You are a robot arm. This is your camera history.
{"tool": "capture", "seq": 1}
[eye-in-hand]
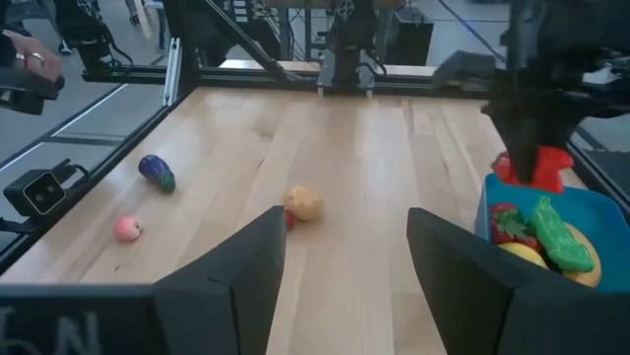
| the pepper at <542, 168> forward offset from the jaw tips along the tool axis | 0.159 m |
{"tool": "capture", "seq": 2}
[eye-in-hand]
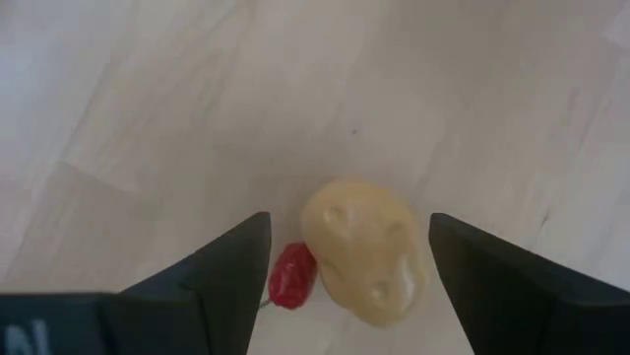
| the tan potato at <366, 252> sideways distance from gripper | right by 0.008 m |
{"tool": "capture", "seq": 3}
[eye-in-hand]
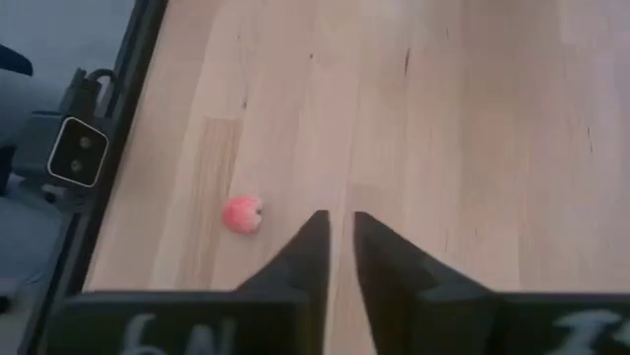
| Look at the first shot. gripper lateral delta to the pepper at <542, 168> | right by 0.184 m |
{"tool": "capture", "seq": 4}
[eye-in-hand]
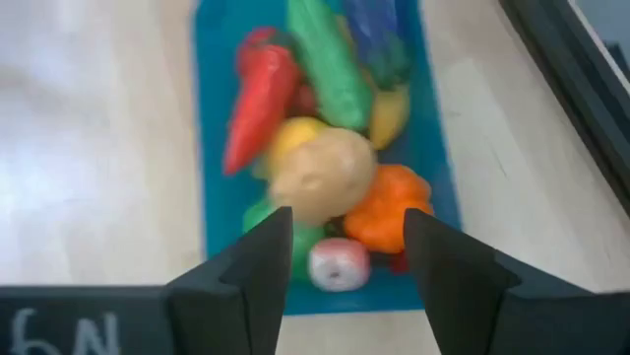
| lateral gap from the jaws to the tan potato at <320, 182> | left by 0.008 m |
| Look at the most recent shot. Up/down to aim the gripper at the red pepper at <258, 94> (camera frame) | up |
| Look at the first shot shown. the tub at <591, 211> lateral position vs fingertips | right by 0.295 m |
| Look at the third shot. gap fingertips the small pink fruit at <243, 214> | 0.137 m |
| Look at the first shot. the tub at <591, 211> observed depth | 0.347 m |
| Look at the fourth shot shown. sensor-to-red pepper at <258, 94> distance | 0.170 m |
